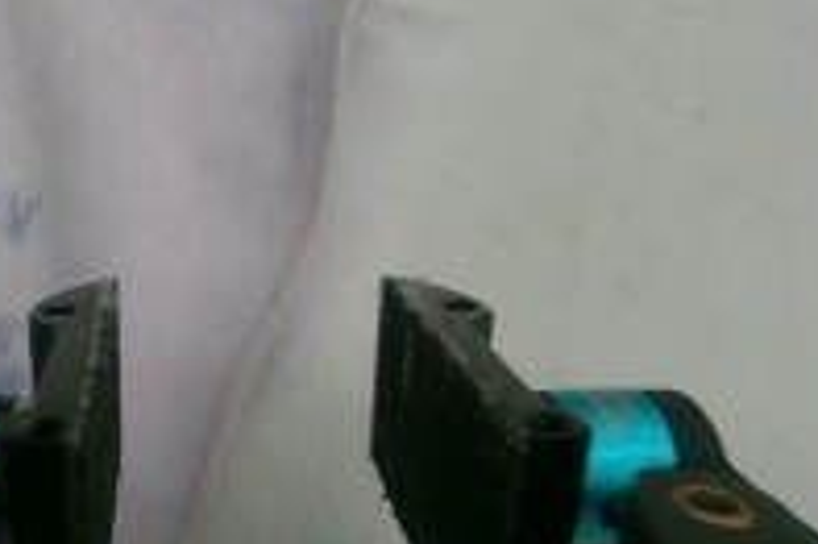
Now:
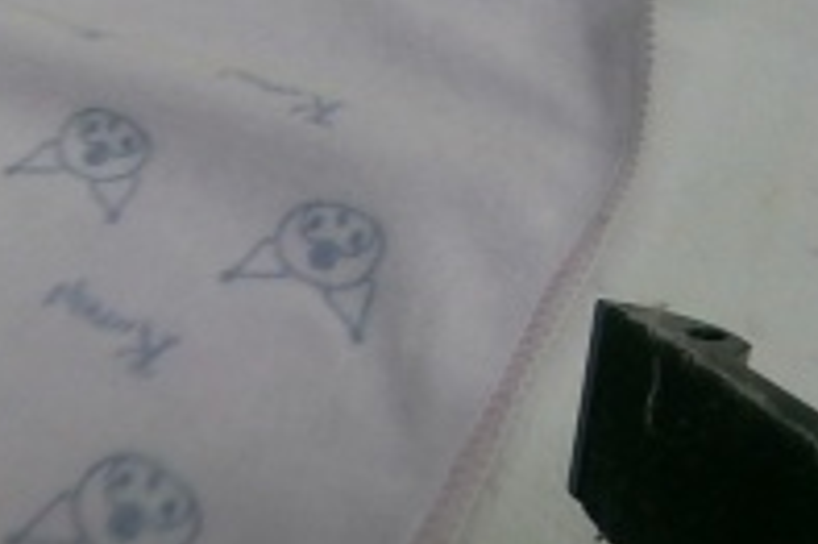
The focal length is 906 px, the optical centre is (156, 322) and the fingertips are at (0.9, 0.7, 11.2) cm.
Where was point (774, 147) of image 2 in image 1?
[571, 164]
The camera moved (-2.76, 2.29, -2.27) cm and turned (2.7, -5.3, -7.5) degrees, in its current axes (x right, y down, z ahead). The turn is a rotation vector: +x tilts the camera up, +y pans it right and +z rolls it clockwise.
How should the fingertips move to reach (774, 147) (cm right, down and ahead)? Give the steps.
Match in image 1: (571, 164)
Lens distortion: small
With the camera's turn undone = (571, 164) rotated by (-2.7, 5.3, 7.5) degrees = (690, 264)
Parallax in y = 264 - 147 = 117 px
Pixels from centre = 264 - 322 = -58 px
Depth = (focal length · move down - pixels from centre · move ahead) / parallax = (906 · 2.29 - (-58) · (-2.27)) / 117 = (2074.74 - 131.66) / 117 = 1943.08 / 117 = 16.6 cm
Right of the camera = (x - centre x) · depth / focal length = (774 - 156) · 16.6 / 906 = 11.3 cm
Down from the camera = (y - centre y) · depth / focal length = (147 - 322) · 16.6 / 906 = -3.2 cm
From the fingertips = (right, down, depth) - fingertips = (11.3, -3.2, 16.6) - (0.9, 0.7, 11.2) = (10.4, -3.9, 5.4) cm
Would closing now pinch that exact spot? no
